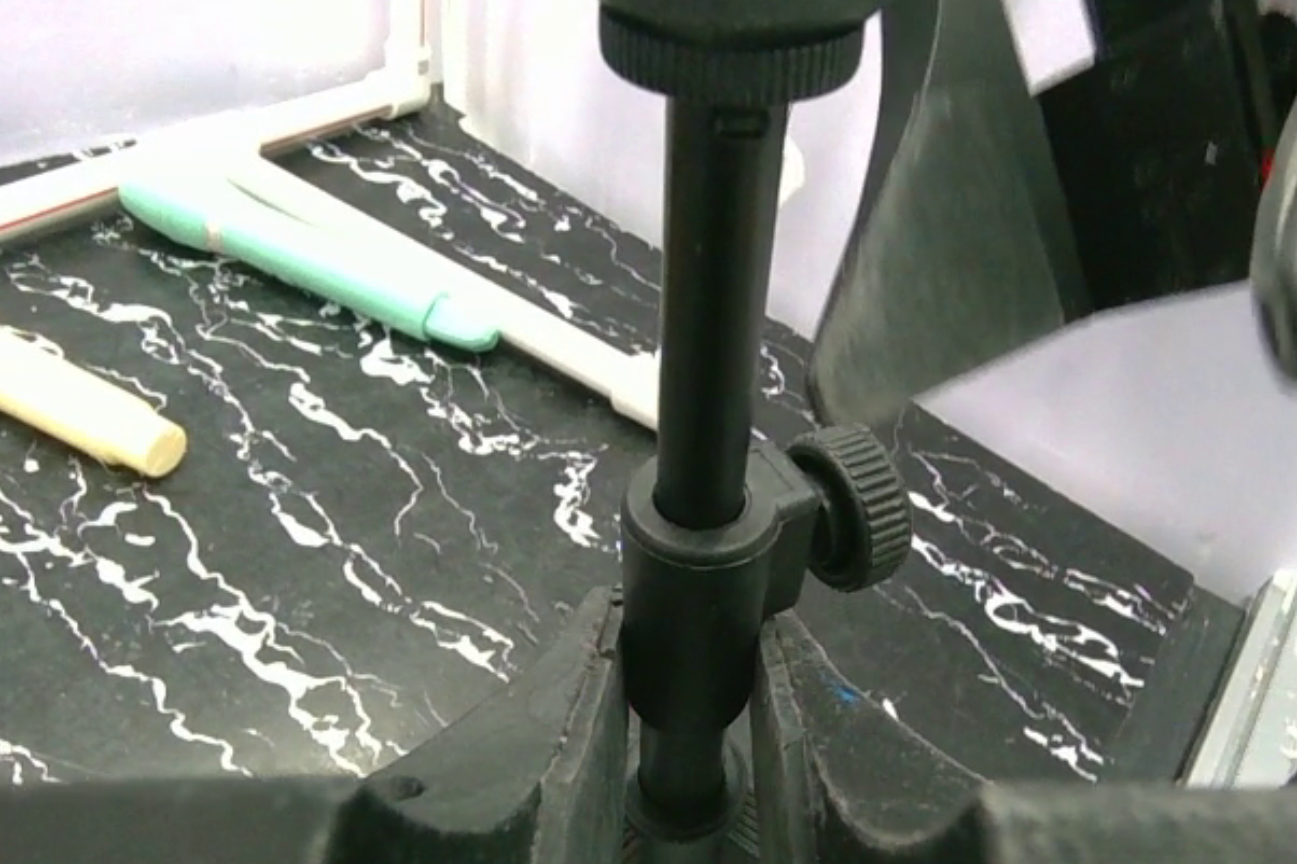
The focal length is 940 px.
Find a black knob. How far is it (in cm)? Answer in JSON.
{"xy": [860, 535], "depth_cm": 12.8}
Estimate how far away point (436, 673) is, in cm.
38.4
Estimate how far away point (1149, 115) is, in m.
0.172
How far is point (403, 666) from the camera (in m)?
0.382
